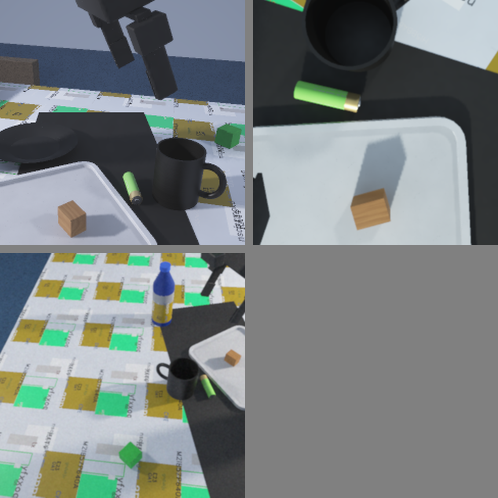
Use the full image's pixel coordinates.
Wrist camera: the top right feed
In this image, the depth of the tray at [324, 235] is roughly 36.0 cm.
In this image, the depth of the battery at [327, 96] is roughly 32.4 cm.
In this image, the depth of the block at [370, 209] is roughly 32.4 cm.
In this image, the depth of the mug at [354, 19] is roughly 32.6 cm.
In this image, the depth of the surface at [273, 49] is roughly 33.7 cm.
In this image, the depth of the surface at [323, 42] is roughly 31.5 cm.
